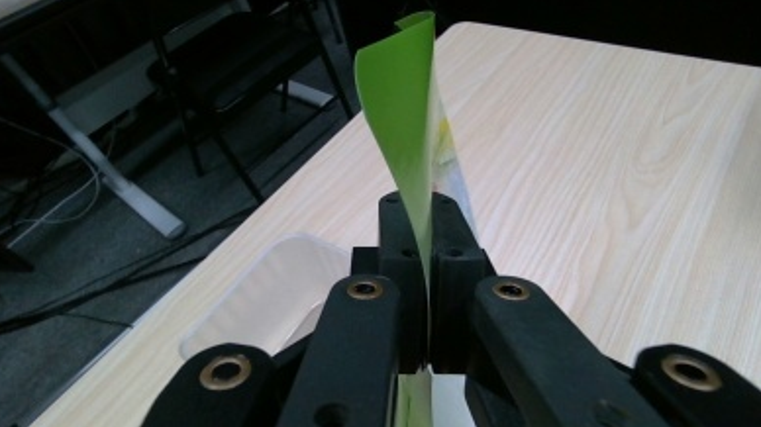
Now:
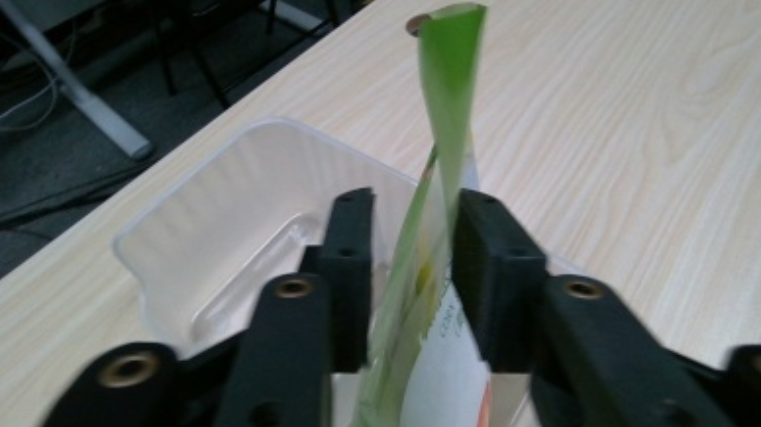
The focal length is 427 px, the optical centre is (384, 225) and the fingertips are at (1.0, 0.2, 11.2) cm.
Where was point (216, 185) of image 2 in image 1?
[253, 290]
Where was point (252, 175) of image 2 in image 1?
[279, 277]
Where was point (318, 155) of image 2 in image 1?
[330, 259]
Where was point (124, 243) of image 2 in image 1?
[187, 346]
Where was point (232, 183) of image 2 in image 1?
[264, 287]
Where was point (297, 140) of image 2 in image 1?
[313, 250]
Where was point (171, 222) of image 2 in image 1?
[220, 324]
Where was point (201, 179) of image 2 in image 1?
[241, 288]
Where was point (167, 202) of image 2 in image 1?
[217, 311]
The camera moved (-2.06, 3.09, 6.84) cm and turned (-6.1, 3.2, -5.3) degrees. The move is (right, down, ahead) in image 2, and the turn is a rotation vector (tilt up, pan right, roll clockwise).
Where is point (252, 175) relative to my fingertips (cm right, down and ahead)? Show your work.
Same point in image 1: (279, 277)
Lens distortion: small
Without the rotation = (279, 277) rotated by (6.1, -3.2, 5.3) degrees = (252, 221)
Disparity in y = 221 − 175 = 46 px
Pixels from centre = 221 − 225 = -4 px
Depth = (focal length × move down − pixels from centre × move ahead) ÷ disparity = (427 × 3.09 − (-4) × 6.84) ÷ 46 = (1319.43 − (-27.36)) ÷ 46 = 1346.79 ÷ 46 = 29.3 cm
Right of the camera = (x − centre x) × depth ÷ focal length = (252 − 384) × 29.3 ÷ 427 = -9.1 cm
Down from the camera = (y − centre y) × depth ÷ focal length = (175 − 225) × 29.3 ÷ 427 = -3.4 cm
Offset = (right, down, depth) − fingertips = (-9.1, -3.4, 29.3) − (1.0, 0.2, 11.2) = (-10.1, -3.6, 18.1) cm
Between the fingers? no
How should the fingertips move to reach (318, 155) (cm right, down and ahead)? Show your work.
Same point in image 1: (330, 259)
Lens distortion: small
Without the rotation = (330, 259) rotated by (6.1, -3.2, 5.3) degrees = (305, 207)
Disparity in y = 207 − 155 = 52 px
Pixels from centre = 207 − 225 = -18 px
Depth = (focal length × move down − pixels from centre × move ahead) ÷ disparity = (427 × 3.09 − (-18) × 6.84) ÷ 52 = (1319.43 − (-123.12)) ÷ 52 = 1442.55 ÷ 52 = 27.7 cm
Right of the camera = (x − centre x) × depth ÷ focal length = (318 − 384) × 27.7 ÷ 427 = -4.3 cm
Down from the camera = (y − centre y) × depth ÷ focal length = (155 − 225) × 27.7 ÷ 427 = -4.5 cm
Offset = (right, down, depth) − fingertips = (-4.3, -4.5, 27.7) − (1.0, 0.2, 11.2) = (-5.3, -4.7, 16.5) cm
Between the fingers? no
